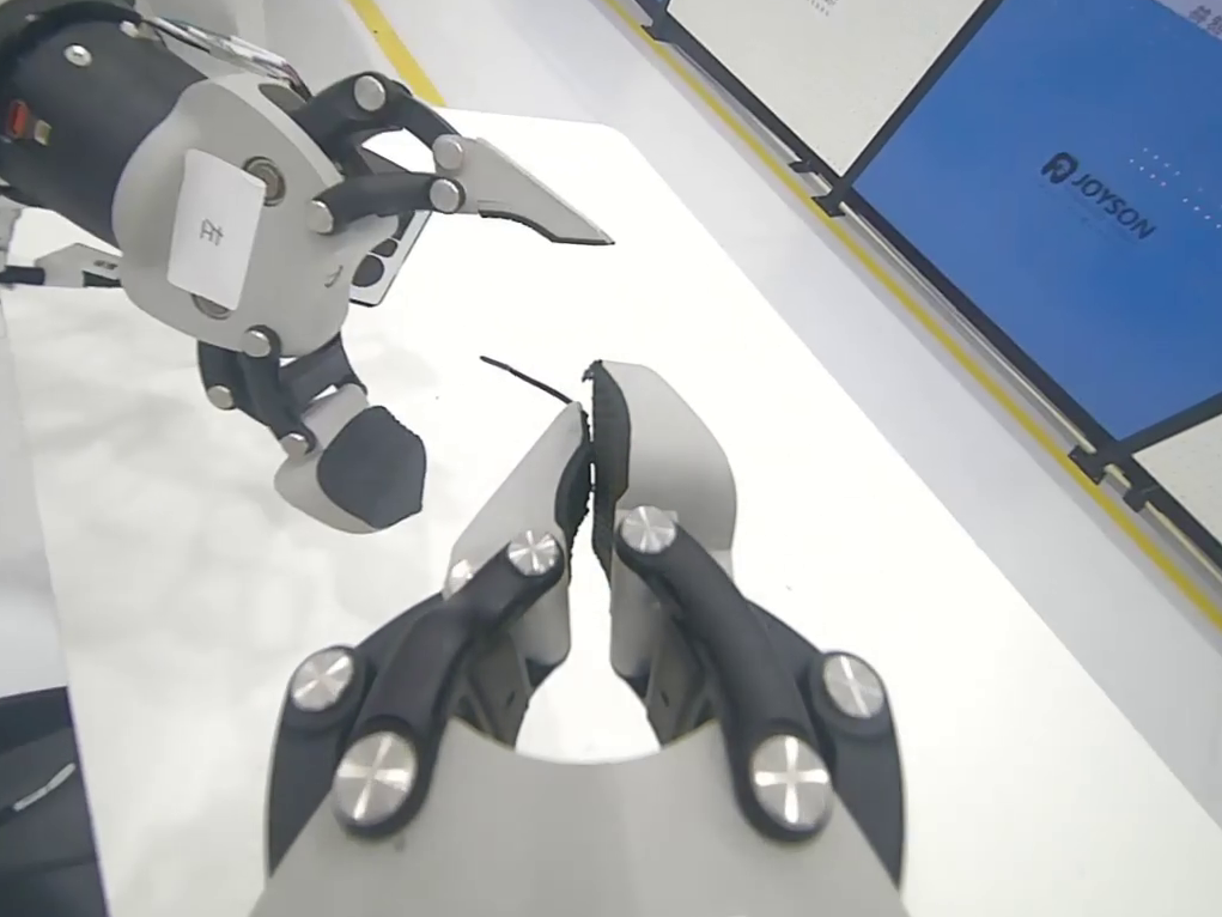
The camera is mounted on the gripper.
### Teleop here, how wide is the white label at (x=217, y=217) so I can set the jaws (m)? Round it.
Looks like 0.02 meters.

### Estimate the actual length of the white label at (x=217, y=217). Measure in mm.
Somewhere around 38 millimeters.

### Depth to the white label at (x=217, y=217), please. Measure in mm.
Roughly 144 millimeters.

